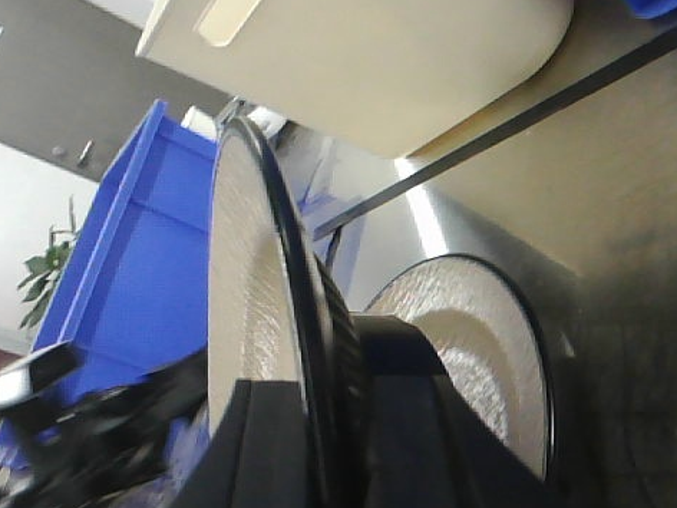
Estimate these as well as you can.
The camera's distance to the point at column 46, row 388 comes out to 440 mm.
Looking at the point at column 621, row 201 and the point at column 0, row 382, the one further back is the point at column 0, row 382.
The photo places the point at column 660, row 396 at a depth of 304 mm.
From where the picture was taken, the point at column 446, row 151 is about 562 mm away.
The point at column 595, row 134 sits 412 mm from the camera.
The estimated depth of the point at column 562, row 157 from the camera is 428 mm.
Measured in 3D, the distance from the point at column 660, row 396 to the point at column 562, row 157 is 171 mm.
